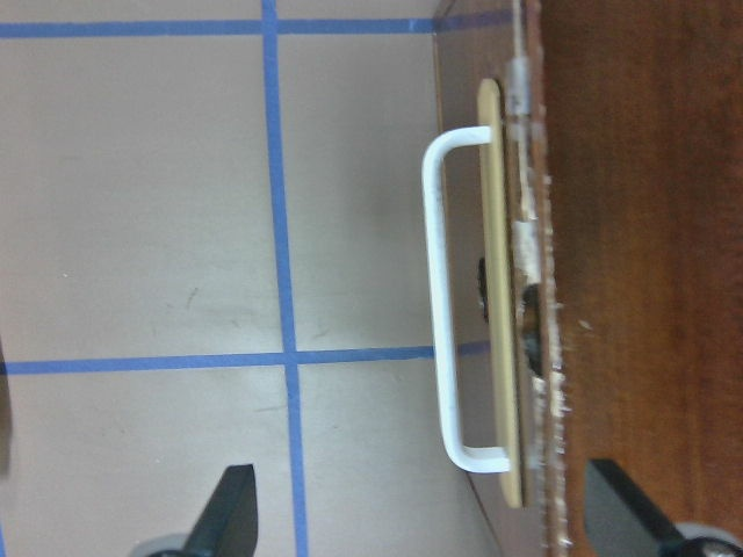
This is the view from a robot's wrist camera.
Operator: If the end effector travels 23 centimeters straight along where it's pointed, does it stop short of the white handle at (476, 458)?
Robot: No.
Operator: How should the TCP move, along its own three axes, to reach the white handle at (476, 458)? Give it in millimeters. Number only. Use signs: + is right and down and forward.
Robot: [38, 43, 104]
